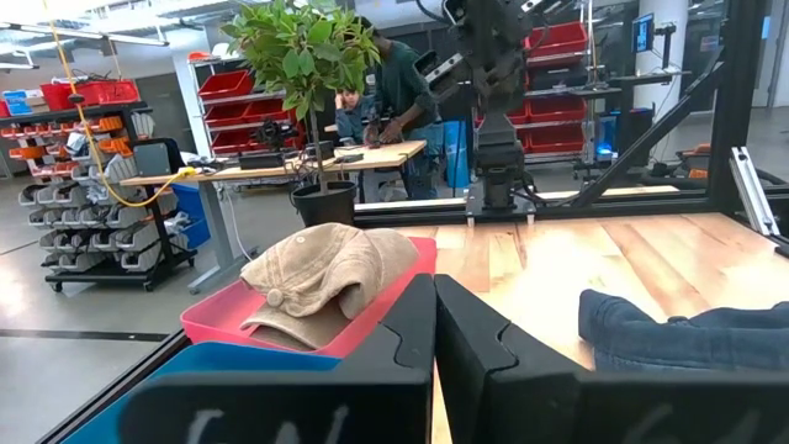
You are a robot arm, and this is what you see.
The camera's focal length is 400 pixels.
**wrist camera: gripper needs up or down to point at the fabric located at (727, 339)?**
Down

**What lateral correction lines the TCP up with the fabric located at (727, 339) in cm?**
22.2 cm to the right

